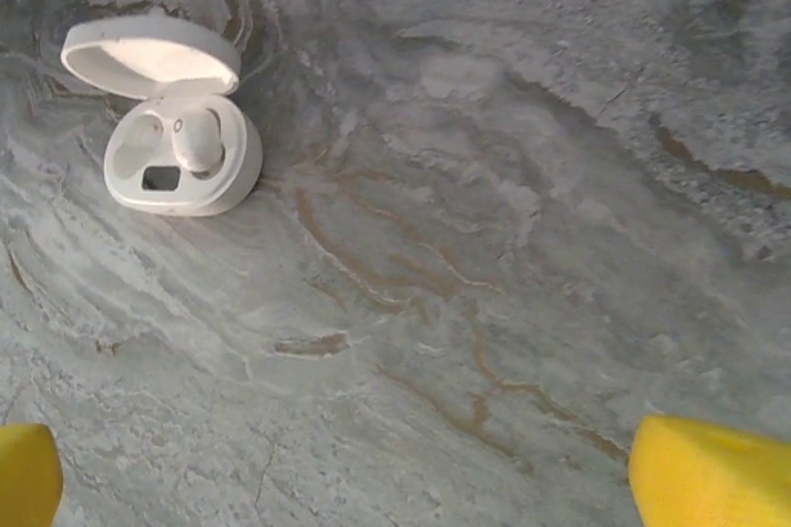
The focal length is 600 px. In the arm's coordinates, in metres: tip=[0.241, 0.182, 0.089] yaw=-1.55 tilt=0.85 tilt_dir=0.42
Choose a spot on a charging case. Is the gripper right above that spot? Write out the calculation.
Charging case: pixel (180, 158)
Spot straight below the gripper: (461, 437)
Offset right in the image ~ -0.076 m
Offset up in the image ~ 0.085 m
Image right, in the arm's axes = (cos(yaw), sin(yaw)) = (cos(-1.55), sin(-1.55)) = (0.021, -1.000)
Image up, in the arm's axes = (-sin(yaw), cos(yaw)) = (1.000, 0.021)
Move = offset right * image right + offset up * image up = -0.076 * (0.021, -1.000) + 0.085 * (1.000, 0.021) = (0.083, 0.078) m
Target = tip + move = (0.241, 0.182) + (0.083, 0.078) = (0.324, 0.260) m
Length of the move = sqrt(0.083**2 + 0.078**2) = 0.114 m
Lined up (within 0.02 m)? 0.114 >= 0.02, so no
